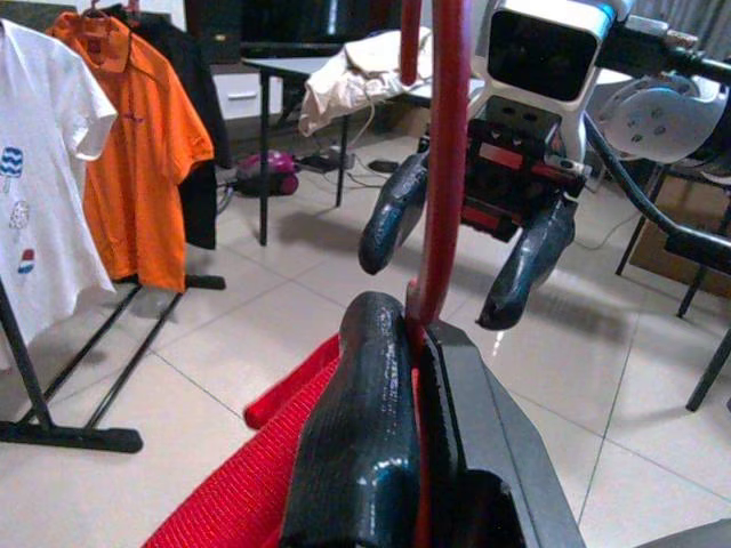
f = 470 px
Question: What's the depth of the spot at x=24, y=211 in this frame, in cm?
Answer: About 84.0 centimeters from the camera.

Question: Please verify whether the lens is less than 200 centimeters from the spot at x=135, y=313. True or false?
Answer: True

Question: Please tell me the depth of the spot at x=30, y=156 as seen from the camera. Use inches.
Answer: 32.2 inches or so.

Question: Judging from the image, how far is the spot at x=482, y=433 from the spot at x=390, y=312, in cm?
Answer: approx 2.9 centimeters

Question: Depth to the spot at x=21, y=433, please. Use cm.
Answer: 93.6 centimeters, roughly.

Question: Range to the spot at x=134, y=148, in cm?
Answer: The camera is 113.7 centimeters from the spot at x=134, y=148.

